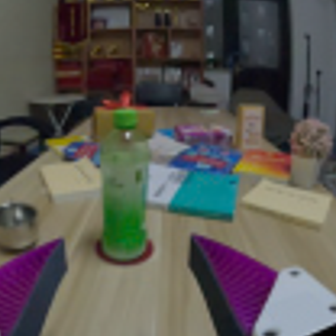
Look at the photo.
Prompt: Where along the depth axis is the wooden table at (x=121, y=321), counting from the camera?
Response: That's 0.300 m.

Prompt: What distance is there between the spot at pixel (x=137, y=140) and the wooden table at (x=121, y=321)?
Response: The distance is about 0.227 m.

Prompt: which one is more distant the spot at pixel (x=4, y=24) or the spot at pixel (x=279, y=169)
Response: the spot at pixel (x=4, y=24)

